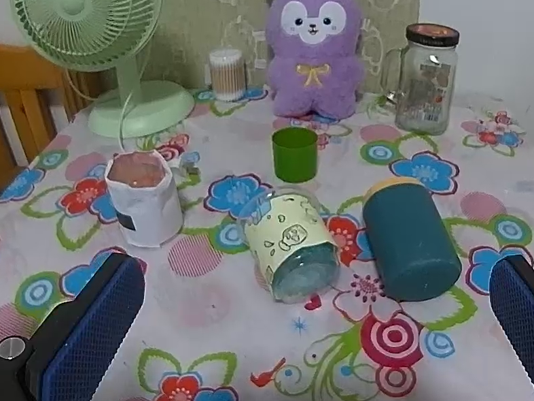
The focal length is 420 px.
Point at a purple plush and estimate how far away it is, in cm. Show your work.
Pixel: (313, 24)
Edges: (268, 43), (357, 41)
Size in the image = √((357 - 268)² + (43 - 41)²) = 89 px
Actual size ≈ 12.9 cm
Depth = focal length × actual size / size in the image = 420 × 12.9 / 89 = 60.9 cm
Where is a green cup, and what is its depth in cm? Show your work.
Pixel: (294, 143)
Edges: (294, 126), (294, 182)
Size in the image = 182 - 126 = 56 px
Actual size ≈ 6.7 cm
Depth = focal length × actual size / size in the image = 420 × 6.7 / 56 = 50.2 cm
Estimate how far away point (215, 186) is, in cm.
46.6
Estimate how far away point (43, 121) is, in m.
0.716
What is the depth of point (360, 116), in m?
0.618
